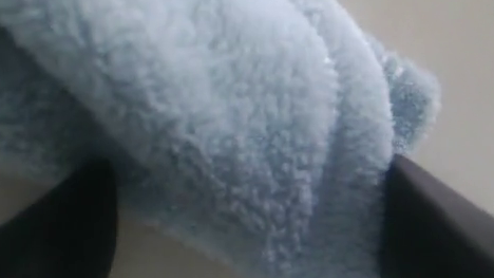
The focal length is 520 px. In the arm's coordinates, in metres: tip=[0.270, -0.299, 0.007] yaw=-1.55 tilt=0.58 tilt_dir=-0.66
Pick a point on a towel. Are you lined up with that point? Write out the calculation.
Towel: pixel (109, 7)
Spot straight below the gripper: (251, 218)
Gap right in the image ~ -0.036 m
Gap up in the image ~ 0.042 m
Image right, in the arm's axes = (cos(yaw), sin(yaw)) = (cos(-1.55), sin(-1.55)) = (0.021, -1.000)
Image up, in the arm's axes = (-sin(yaw), cos(yaw)) = (1.000, 0.021)
Move = gap right * image right + gap up * image up = -0.036 * (0.021, -1.000) + 0.042 * (1.000, 0.021) = (0.041, 0.037) m
New position = tip + move = (0.270, -0.299) + (0.041, 0.037) = (0.311, -0.262) m
Distance to move = sqrt(0.041**2 + 0.037**2) = 0.055 m
Lined up (within 0.02 m)? 0.055 >= 0.02, so no
